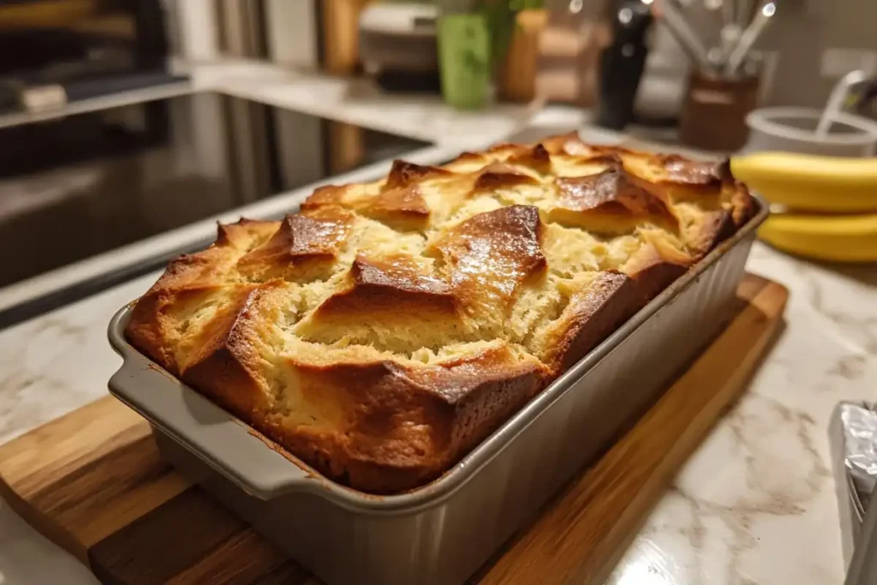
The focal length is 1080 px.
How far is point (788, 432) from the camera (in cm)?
37.6
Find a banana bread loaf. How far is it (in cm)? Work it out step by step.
Location: (429, 296)
Opposite edges: (170, 371), (749, 195)
Apparent span = sqrt((749 - 170)^2 + (371 - 195)^2) = 605 px
Actual span ≈ 19.0 cm
Depth = focal length * actual span / apparent span = 1080 * 19.0 / 605 = 33.9 cm
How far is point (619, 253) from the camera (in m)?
0.366
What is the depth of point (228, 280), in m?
0.351
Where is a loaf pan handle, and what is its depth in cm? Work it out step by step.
Location: (202, 424)
Opposite edges: (109, 336), (311, 488)
Apparent span = sqrt((311 - 109)^2 + (488 - 336)^2) = 253 px
Actual span ≈ 7.2 cm
Depth = focal length * actual span / apparent span = 1080 * 7.2 / 253 = 30.7 cm
